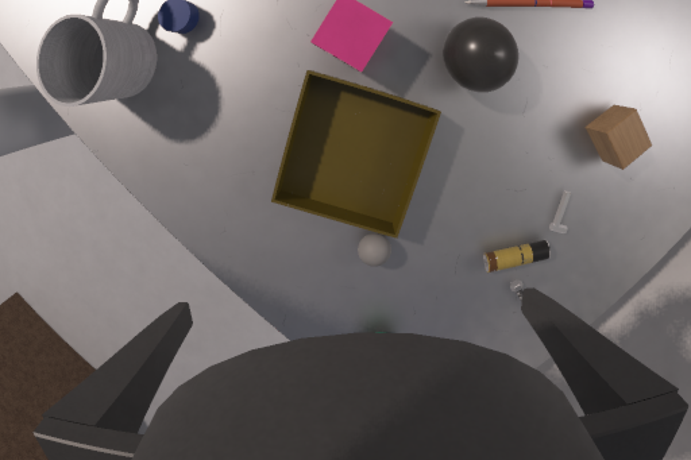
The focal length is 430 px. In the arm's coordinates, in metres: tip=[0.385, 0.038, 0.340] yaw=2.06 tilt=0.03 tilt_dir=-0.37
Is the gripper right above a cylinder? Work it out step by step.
Cylinder: pixel (178, 15)
Going straight down, the gripper lands at: (356, 146)
Gap right in the image ≈ -0.156 m
Gap up in the image ≈ 0.136 m
Image right, in the arm's axes = (cos(yaw), sin(yaw)) = (cos(2.06), sin(2.06)) = (-0.470, 0.883)
Image up, in the arm's axes = (-sin(yaw), cos(yaw)) = (-0.883, -0.470)
Move = gap right × image right + gap up × image up = -0.156 × (-0.470, 0.883) + 0.136 × (-0.883, -0.470) = (-0.047, -0.202) m
New position = tip + move = (0.385, 0.038) + (-0.047, -0.202) = (0.338, -0.164) m
Distance to move = √((-0.047)² + (-0.202)²) = 0.207 m
Lined up (within 0.02 m)? 0.207 ≥ 0.02, so no
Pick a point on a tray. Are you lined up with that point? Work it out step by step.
Tray: pixel (354, 154)
Going straight down, the gripper lands at: (356, 146)
Gap right in the image ≈ -0.003 m
Gap up in the image ≈ -0.008 m
Image right, in the arm's axes = (cos(yaw), sin(yaw)) = (cos(2.06), sin(2.06)) = (-0.470, 0.883)
Image up, in the arm's axes = (-sin(yaw), cos(yaw)) = (-0.883, -0.470)
Move = gap right × image right + gap up × image up = -0.003 × (-0.470, 0.883) + (-0.008) × (-0.883, -0.470) = (0.008, 0.001) m
New position = tip + move = (0.385, 0.038) + (0.008, 0.001) = (0.393, 0.039) m
Distance to move = √(0.008² + 0.001²) = 0.008 m
Lined up (within 0.02 m)? 0.008 < 0.02, so yes
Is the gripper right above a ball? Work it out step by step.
Ball: pixel (374, 250)
Going straight down, the gripper lands at: (356, 146)
Gap right in the image ≈ 0.012 m
Gap up in the image ≈ -0.094 m
Image right, in the arm's axes = (cos(yaw), sin(yaw)) = (cos(2.06), sin(2.06)) = (-0.470, 0.883)
Image up, in the arm's axes = (-sin(yaw), cos(yaw)) = (-0.883, -0.470)
Move = gap right × image right + gap up × image up = 0.012 × (-0.470, 0.883) + (-0.094) × (-0.883, -0.470) = (0.077, 0.055) m
New position = tip + move = (0.385, 0.038) + (0.077, 0.055) = (0.462, 0.093) m
Distance to move = √(0.077² + 0.055²) = 0.095 m
Lined up (within 0.02 m)? 0.095 ≥ 0.02, so no
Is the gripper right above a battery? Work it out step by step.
Battery: pixel (516, 255)
Going straight down, the gripper lands at: (356, 146)
Gap right in the image ≈ 0.159 m
Gap up in the image ≈ -0.113 m
Image right, in the arm's axes = (cos(yaw), sin(yaw)) = (cos(2.06), sin(2.06)) = (-0.470, 0.883)
Image up, in the arm's axes = (-sin(yaw), cos(yaw)) = (-0.883, -0.470)
Move = gap right × image right + gap up × image up = 0.159 × (-0.470, 0.883) + (-0.113) × (-0.883, -0.470) = (0.025, 0.194) m
New position = tip + move = (0.385, 0.038) + (0.025, 0.194) = (0.410, 0.232) m
Distance to move = √(0.025² + 0.194²) = 0.196 m
Lined up (within 0.02 m)? 0.196 ≥ 0.02, so no
